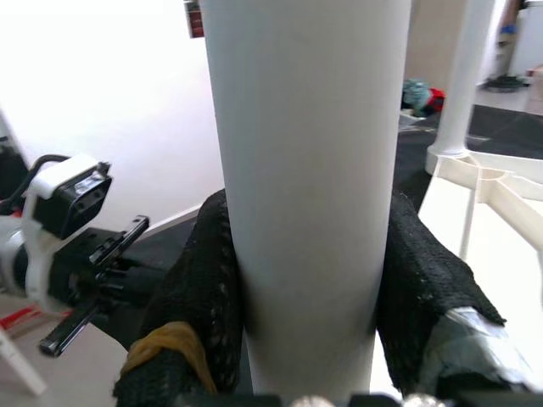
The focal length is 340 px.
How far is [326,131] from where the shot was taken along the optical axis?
0.054 metres

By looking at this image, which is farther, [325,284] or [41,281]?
[41,281]

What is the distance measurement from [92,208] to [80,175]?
0.077ft

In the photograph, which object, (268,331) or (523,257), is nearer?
(268,331)

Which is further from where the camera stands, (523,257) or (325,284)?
(523,257)

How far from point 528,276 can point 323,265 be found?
36.0cm

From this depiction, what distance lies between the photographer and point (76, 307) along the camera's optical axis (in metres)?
0.248

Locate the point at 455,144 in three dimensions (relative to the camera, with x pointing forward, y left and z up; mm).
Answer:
(494, -261, 77)

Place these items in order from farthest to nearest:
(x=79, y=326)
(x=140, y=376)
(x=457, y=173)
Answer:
1. (x=457, y=173)
2. (x=79, y=326)
3. (x=140, y=376)

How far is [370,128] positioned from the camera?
55 mm

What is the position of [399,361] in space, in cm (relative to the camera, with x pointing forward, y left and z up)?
(6.6, -2.4, -3.2)

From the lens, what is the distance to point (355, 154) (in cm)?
5.5

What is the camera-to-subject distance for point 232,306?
6.6 centimetres

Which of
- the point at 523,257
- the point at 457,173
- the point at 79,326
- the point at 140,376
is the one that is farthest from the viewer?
the point at 457,173

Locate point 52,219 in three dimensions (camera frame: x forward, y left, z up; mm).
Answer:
(217, 140, -13)

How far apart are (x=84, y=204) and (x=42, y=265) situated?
0.070 meters

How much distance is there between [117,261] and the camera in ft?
0.874

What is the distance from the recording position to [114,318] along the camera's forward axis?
26.5 centimetres

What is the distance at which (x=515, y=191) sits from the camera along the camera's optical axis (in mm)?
451

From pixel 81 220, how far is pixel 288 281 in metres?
0.207

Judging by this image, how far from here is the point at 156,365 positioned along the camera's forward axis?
0.063 meters

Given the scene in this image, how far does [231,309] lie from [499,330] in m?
0.048
